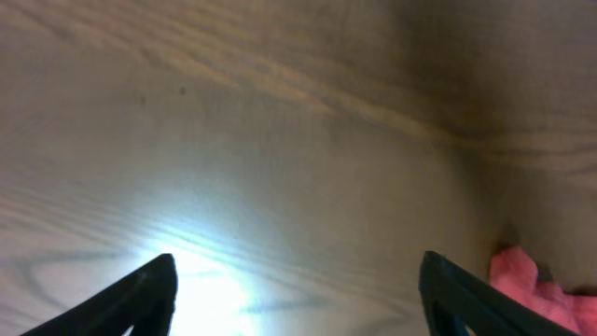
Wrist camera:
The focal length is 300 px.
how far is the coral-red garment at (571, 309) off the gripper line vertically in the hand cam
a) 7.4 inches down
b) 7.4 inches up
a)
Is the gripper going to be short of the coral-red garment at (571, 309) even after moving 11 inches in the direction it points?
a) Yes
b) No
b)
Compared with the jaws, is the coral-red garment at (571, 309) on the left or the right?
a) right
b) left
a)
